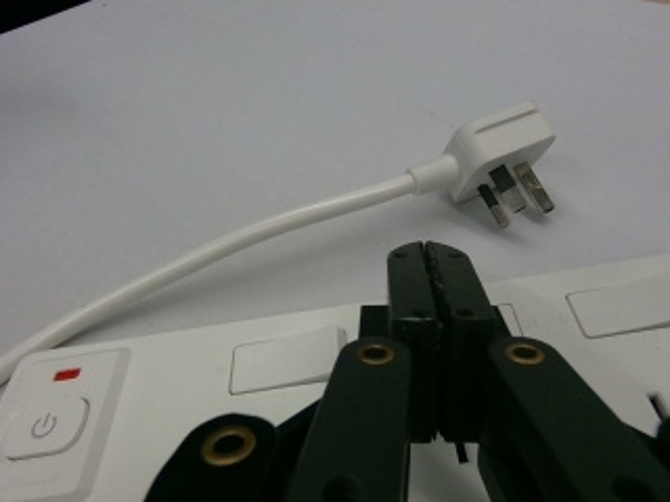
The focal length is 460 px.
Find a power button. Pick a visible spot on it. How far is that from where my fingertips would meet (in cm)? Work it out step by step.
Where the fingertips would meet: pixel (420, 277), depth ≈ 11.2 cm
Power button: pixel (45, 431), depth ≈ 10.6 cm
Ahead = object depth − fingertip depth = 10.6 − 11.2 = -0.6 cm
Right of the fingertips ≈ -8.9 cm
Down from the fingertips ≈ 3.6 cm
Straight-line distance = √(ahead² + right² + down²) = √((-0.6)² + (-8.9)² + 3.6²) = 9.6 cm
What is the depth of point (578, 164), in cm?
18.9
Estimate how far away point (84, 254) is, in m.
0.184
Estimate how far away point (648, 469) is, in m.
0.047
